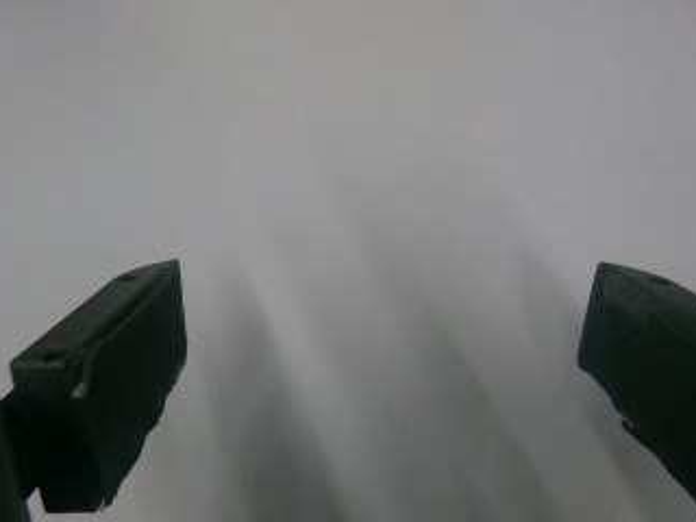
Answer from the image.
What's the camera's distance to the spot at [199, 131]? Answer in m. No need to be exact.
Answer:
0.17
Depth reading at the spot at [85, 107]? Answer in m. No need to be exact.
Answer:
0.17
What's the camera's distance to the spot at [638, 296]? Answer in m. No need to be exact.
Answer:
0.08
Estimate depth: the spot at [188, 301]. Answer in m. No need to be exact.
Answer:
0.14
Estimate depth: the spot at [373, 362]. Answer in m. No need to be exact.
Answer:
0.13
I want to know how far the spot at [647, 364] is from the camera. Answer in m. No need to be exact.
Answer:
0.08
